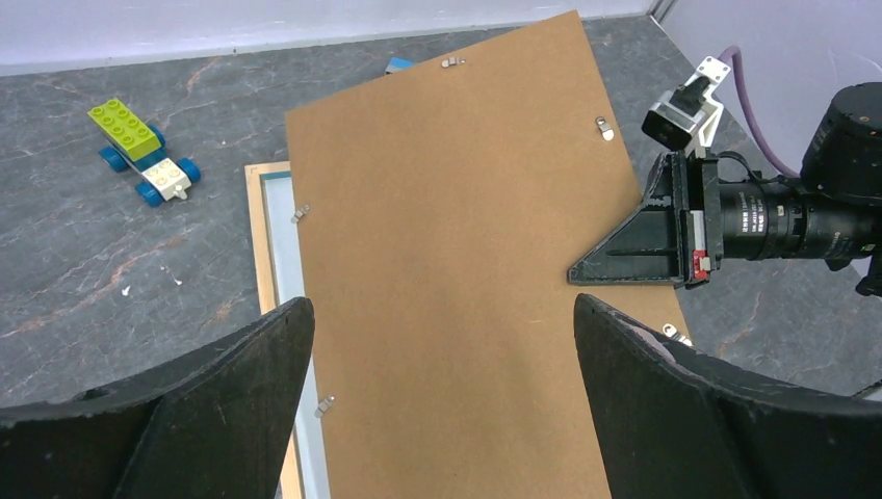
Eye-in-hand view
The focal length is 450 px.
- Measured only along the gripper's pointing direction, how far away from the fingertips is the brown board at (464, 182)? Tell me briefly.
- 21.4cm along the approach axis.
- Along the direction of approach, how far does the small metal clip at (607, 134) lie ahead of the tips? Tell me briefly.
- About 22.7cm along the axis.
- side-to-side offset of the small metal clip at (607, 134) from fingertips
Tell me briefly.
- Estimate: 13.5cm right.
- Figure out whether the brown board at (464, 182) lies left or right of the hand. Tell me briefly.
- Right!
